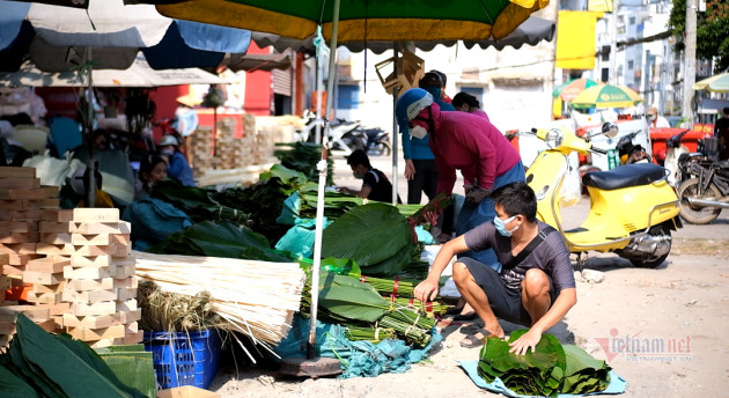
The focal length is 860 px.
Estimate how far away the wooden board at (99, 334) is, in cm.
421.1
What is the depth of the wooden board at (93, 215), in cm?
429.1
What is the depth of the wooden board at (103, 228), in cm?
427.0
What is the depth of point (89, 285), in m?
4.23
